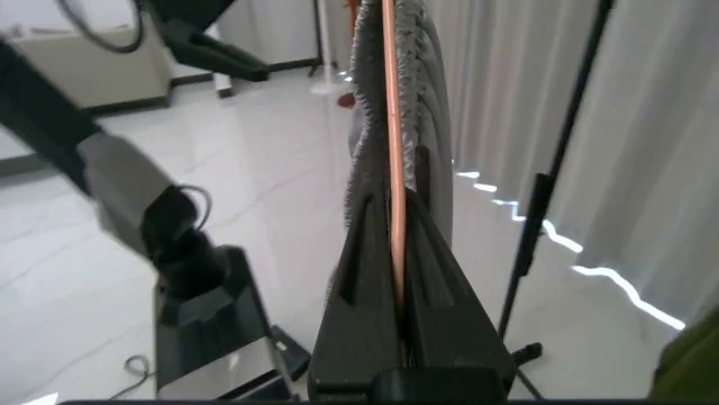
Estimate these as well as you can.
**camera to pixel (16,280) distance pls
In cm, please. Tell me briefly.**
Along the camera's viewing axis, pixel (16,280) is 162.6 centimeters out.

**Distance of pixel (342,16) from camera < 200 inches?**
Yes.

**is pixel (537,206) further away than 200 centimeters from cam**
No.

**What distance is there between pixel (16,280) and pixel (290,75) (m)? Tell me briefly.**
Between pixel (16,280) and pixel (290,75), the distance is 3.032 meters.

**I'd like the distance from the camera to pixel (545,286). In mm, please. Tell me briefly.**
Pixel (545,286) is at a depth of 1446 millimeters.

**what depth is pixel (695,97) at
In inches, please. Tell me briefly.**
The camera sees pixel (695,97) at a depth of 39.9 inches.

